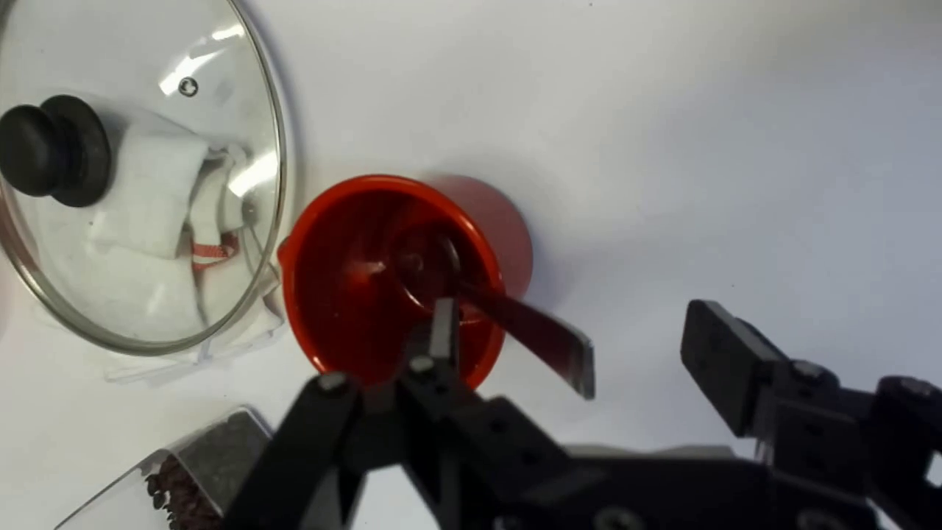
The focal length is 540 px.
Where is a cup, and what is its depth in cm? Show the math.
Pixel: (371, 225)
Edges: (291, 325), (502, 195)
Size in the image = √((502 − 291)² + (325 − 195)²) = 248 px
Physical size ≈ 10.6 cm
Distance = focal length × physical size ÷ size in the image = 540 × 10.6 ÷ 248 = 23.1 cm
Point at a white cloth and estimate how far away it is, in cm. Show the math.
Pixel: (138, 218)
Edges: (128, 248), (165, 132)
Size in the image = √((165 − 128)² + (248 − 132)²) = 122 px
Physical size ≈ 7.1 cm
Distance = focal length × physical size ÷ size in the image = 540 × 7.1 ÷ 122 = 31.4 cm
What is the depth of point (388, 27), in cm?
25.7
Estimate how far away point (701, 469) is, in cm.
9.3
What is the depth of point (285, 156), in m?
0.288
